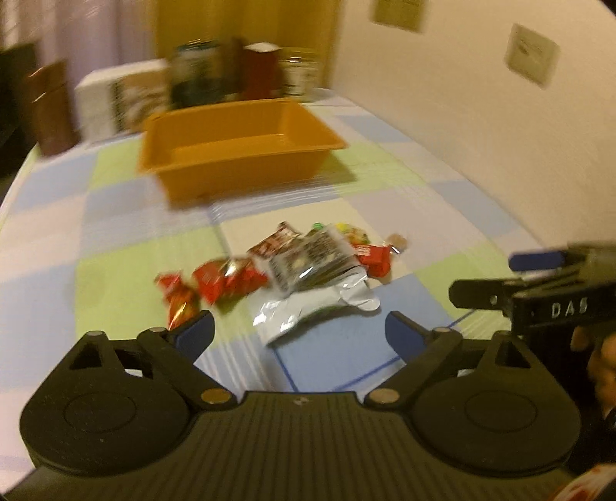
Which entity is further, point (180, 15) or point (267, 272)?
point (180, 15)

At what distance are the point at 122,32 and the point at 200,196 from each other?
50.0 centimetres

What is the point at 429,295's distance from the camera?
28.2 centimetres

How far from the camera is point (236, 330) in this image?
0.235m

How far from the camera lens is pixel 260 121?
0.481 metres

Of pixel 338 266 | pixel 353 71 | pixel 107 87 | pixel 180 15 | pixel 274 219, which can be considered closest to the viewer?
pixel 338 266

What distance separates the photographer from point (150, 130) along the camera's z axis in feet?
1.178

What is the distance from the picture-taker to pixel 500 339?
0.251 feet

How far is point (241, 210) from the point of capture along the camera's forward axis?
0.346 meters

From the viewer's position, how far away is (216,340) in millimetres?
225

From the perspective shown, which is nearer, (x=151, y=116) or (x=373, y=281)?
(x=373, y=281)

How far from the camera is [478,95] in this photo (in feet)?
1.324

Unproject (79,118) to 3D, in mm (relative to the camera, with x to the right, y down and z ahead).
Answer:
(-465, -266, 425)

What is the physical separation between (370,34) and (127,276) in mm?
735

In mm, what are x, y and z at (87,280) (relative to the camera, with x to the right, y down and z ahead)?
(-225, 37, 240)

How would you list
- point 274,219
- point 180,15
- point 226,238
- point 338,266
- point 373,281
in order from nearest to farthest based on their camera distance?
point 338,266 → point 373,281 → point 226,238 → point 274,219 → point 180,15

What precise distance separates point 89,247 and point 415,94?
65.6 centimetres

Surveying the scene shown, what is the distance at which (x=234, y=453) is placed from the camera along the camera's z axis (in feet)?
0.140

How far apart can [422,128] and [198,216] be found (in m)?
0.499

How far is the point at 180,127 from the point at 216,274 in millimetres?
317

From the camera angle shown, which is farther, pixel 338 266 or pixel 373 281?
pixel 373 281

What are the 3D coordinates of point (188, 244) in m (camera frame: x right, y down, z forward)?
(-0.123, -0.001, 0.298)

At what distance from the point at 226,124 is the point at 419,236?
362mm
